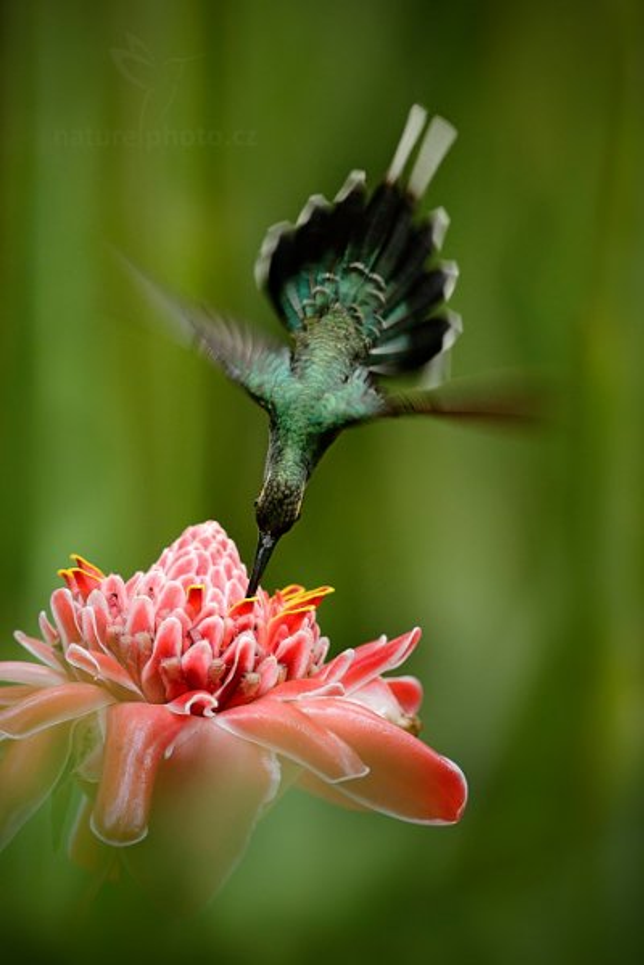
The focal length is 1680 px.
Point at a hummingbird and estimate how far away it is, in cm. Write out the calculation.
Position in the image: (342, 322)
Edges: (250, 592), (433, 119)
Span in pixels = √((433 - 250)² + (592 - 119)²) = 507 px
True span ≈ 11.5 cm
Distance = focal length · true span / span in pixels = 1680 · 11.5 / 507 = 38.1 cm
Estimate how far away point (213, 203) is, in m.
0.51
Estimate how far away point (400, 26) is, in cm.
53.1
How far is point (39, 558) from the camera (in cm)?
49.8
